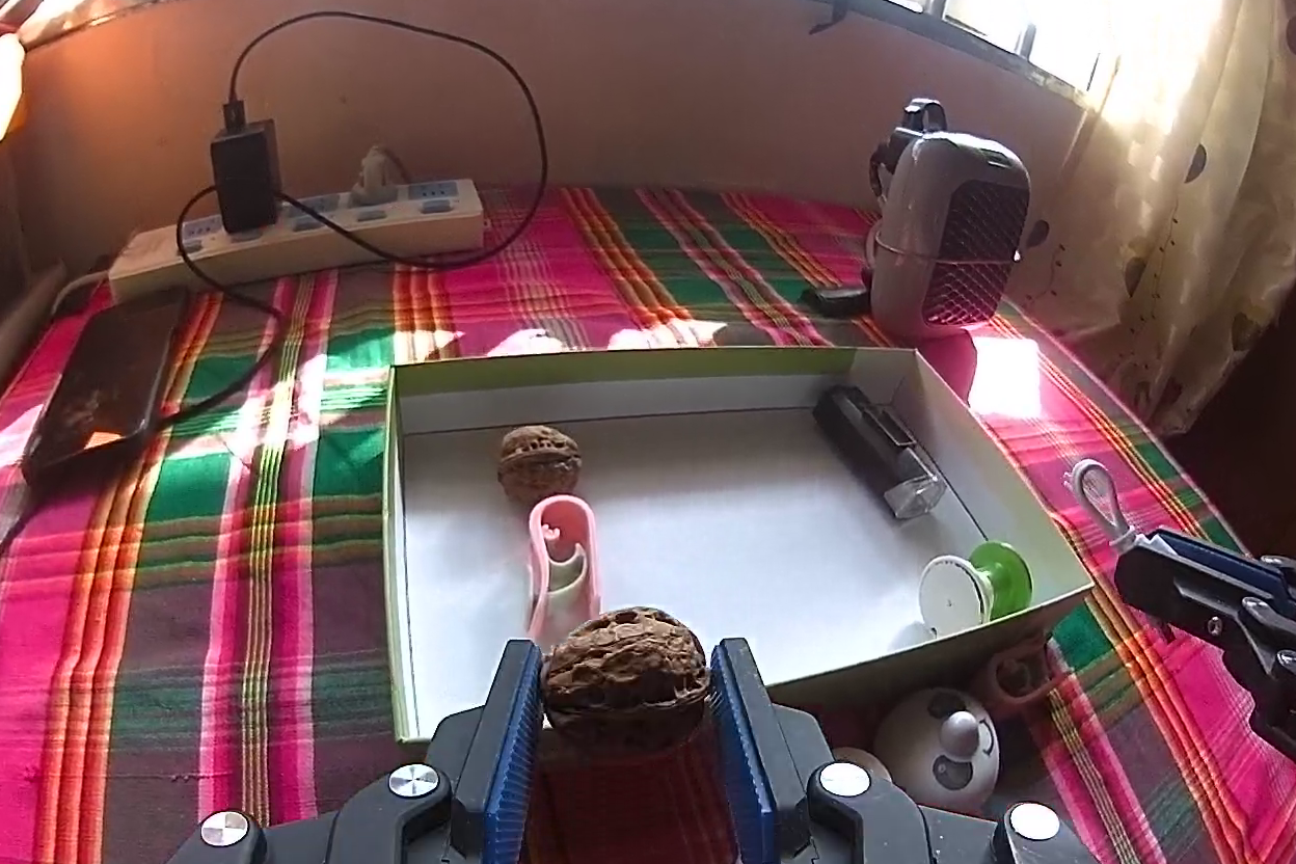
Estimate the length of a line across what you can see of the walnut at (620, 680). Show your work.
True size ≈ 2.9 cm
Edge pixels: (542, 686), (707, 674)
Size in the image = √((707 − 542)² + (686 − 674)²) = 165 px
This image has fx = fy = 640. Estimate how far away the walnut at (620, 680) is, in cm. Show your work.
Distance from the camera = focal length × true size ÷ size in the image = 640 × 2.9 ÷ 165 = 11.2 cm
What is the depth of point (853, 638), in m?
0.208
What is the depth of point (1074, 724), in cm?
18.9
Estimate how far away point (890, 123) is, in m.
0.496
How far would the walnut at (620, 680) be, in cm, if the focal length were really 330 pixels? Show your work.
Distance from the camera = focal length × true size ÷ size in the image = 330 × 2.9 ÷ 165 = 5.8 cm
